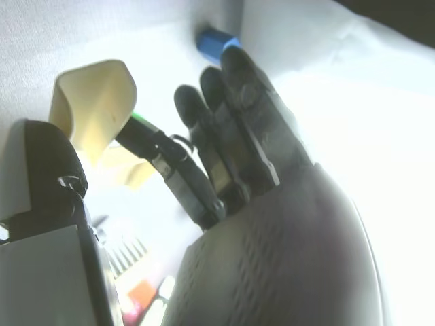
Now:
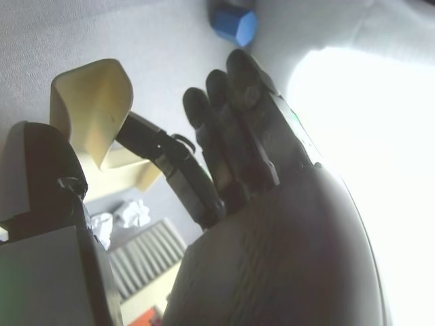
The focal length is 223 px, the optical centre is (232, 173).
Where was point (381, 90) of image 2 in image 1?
[354, 111]
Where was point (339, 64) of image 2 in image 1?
[316, 86]
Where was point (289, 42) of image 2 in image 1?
[271, 64]
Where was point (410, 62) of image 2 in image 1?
[378, 86]
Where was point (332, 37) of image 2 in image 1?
[309, 61]
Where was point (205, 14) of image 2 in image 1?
[192, 38]
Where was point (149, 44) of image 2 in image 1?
[138, 66]
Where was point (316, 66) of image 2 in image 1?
[296, 86]
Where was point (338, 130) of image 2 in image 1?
[318, 145]
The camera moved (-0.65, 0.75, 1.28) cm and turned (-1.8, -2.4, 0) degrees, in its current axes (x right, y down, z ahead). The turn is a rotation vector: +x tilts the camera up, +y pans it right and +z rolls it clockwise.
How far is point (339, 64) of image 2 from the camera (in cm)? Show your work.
In image 1: (316, 86)
Lens distortion: small
With the camera's turn undone = (316, 86) rotated by (1.8, 2.4, 0) degrees = (328, 76)
Disparity in y = 76 − 64 = 12 px
Pixels from centre = 76 − 173 = -97 px
Depth = (focal length × move down − pixels from centre × move ahead) ÷ disparity = (223 × 0.75 − (-97) × 1.28) ÷ 12 = (167.25 − (-124.16)) ÷ 12 = 291.41 ÷ 12 = 24.3 cm
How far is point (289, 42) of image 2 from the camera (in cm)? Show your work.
In image 1: (271, 64)
Lens distortion: small
With the camera's turn undone = (271, 64) rotated by (1.8, 2.4, 0) degrees = (281, 54)
Disparity in y = 54 − 42 = 12 px
Pixels from centre = 54 − 173 = -119 px
Depth = (focal length × move down − pixels from centre × move ahead) ÷ disparity = (223 × 0.75 − (-119) × 1.28) ÷ 12 = (167.25 − (-152.32)) ÷ 12 = 319.57 ÷ 12 = 26.6 cm
